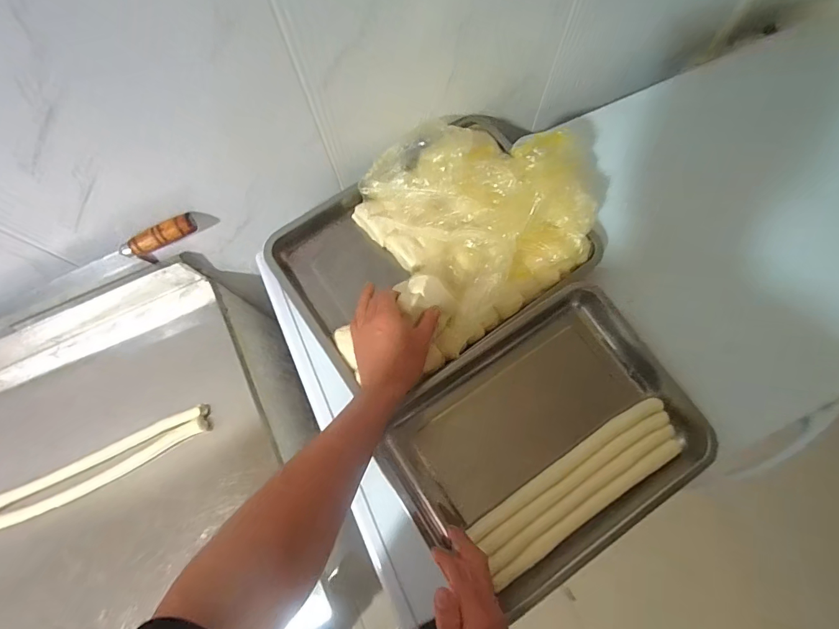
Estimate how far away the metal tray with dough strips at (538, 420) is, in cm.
55.6
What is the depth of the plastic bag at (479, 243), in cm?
56.8
